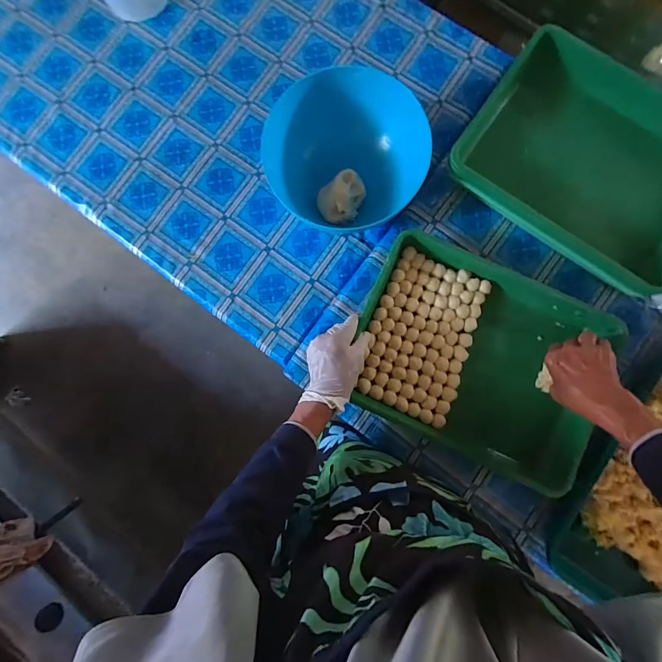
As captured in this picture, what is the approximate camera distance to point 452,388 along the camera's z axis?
541mm

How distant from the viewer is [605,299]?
22.16 inches

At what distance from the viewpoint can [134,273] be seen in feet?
4.262

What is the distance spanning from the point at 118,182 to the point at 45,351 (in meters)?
1.016

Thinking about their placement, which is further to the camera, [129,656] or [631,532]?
[631,532]

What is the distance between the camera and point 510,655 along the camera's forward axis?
189 mm

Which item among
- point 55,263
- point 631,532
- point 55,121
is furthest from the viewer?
point 55,263

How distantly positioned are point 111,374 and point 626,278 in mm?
1535

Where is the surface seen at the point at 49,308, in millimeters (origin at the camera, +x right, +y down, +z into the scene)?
(-993, -82, 1278)

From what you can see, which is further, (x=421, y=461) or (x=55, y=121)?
(x=55, y=121)

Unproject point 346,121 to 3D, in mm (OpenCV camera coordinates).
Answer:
(25, -335, 572)

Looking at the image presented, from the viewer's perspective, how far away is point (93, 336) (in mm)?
1343

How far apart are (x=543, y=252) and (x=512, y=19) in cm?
97.4

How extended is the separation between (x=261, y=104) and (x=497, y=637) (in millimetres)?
750

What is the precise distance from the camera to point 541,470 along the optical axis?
1.677 ft

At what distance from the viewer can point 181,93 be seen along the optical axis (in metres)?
0.643

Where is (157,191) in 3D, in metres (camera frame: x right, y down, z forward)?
(-0.302, -0.243, 0.624)

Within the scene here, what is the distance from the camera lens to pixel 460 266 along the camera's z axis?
21.71 inches

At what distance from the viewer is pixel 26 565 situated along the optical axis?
0.780m

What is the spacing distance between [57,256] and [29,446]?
2.031ft

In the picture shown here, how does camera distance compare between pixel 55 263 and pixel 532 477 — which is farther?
pixel 55 263

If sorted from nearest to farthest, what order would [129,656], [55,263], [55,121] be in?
[129,656] < [55,121] < [55,263]

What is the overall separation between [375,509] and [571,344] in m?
0.338
